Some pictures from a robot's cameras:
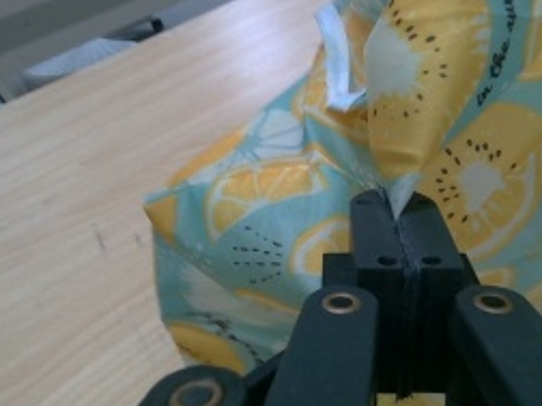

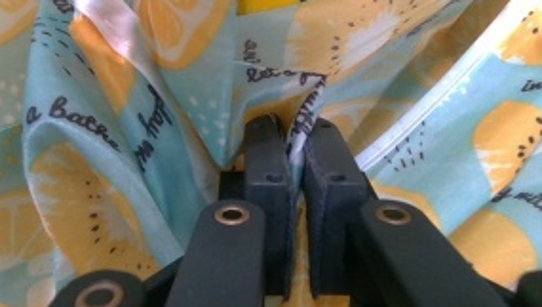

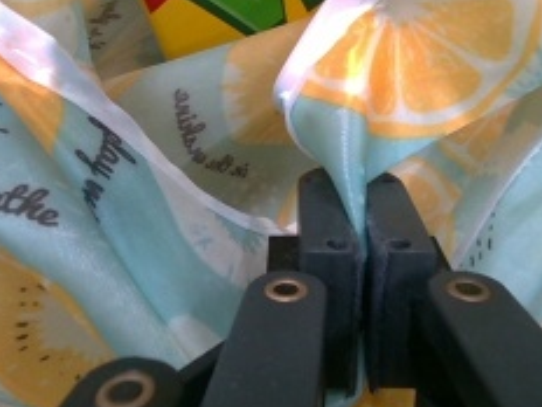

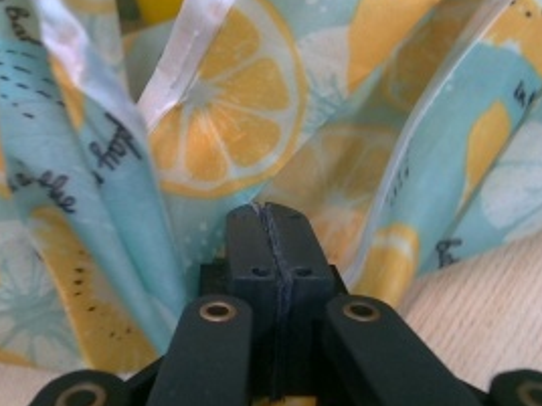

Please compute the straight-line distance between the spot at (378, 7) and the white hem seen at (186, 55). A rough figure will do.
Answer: Just about 5 cm.
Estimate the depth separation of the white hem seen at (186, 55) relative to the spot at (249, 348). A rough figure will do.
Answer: Something like 3 cm.
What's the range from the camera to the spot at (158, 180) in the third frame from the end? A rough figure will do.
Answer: Roughly 9 cm.
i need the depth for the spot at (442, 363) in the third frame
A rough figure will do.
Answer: 7 cm from the camera.
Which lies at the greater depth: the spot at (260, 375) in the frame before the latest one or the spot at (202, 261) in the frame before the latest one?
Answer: The spot at (202, 261) in the frame before the latest one is farther.
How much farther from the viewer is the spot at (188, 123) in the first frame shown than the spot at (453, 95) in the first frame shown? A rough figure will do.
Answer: 30 cm, approximately.
